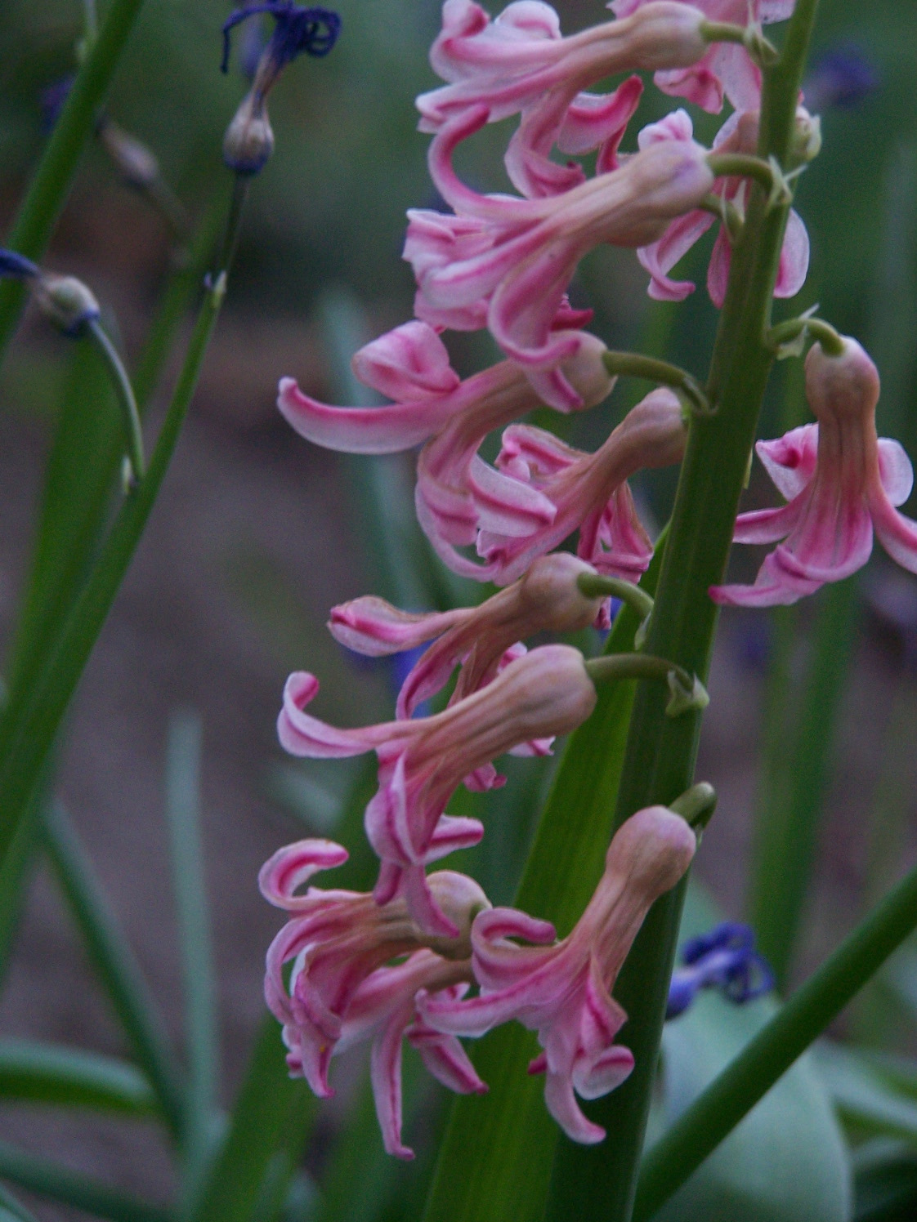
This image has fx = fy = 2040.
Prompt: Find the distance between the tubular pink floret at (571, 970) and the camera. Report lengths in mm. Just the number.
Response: 167

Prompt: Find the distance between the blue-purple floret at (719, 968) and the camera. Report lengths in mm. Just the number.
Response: 249

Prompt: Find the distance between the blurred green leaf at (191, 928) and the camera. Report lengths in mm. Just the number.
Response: 316

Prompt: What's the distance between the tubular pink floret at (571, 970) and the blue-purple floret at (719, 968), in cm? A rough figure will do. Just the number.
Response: 9

